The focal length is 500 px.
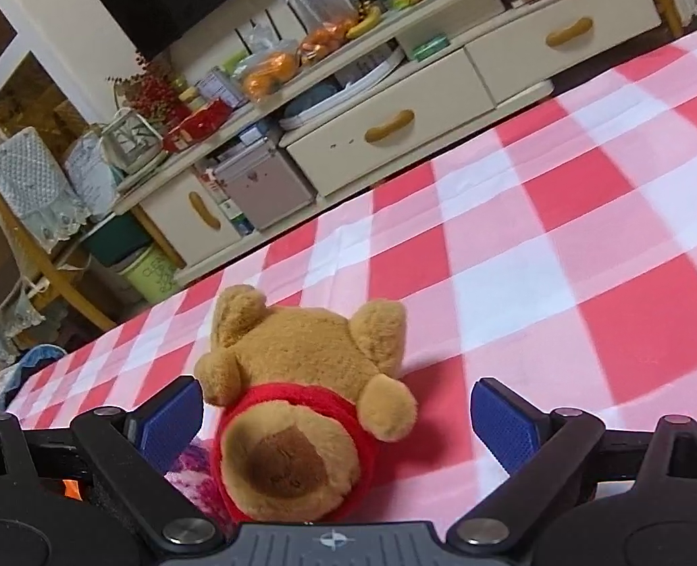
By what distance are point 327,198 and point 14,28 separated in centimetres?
131.1

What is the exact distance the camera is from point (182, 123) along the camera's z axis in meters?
1.285

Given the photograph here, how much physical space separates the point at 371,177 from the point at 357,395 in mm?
1177

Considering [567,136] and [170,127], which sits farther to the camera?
[170,127]

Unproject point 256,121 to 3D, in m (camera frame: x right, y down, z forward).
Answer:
(-0.238, -0.418, 1.267)

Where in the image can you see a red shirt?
[282,392]

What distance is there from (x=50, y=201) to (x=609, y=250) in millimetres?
1659

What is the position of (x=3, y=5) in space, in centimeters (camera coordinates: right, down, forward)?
(-122.0, -97.5, 128.7)

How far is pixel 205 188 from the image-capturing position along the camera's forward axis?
4.569 ft

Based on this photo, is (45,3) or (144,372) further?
(45,3)

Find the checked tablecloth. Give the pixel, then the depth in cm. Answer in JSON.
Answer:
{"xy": [637, 255], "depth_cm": 21.0}

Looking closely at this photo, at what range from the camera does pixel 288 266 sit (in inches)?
16.17

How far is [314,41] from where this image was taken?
1.157 meters

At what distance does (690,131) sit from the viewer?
0.241 metres

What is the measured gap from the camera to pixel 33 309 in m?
1.443

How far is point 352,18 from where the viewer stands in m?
1.162

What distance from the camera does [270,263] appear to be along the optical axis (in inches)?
17.18

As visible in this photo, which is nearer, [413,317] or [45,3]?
[413,317]

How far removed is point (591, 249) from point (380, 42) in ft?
3.483
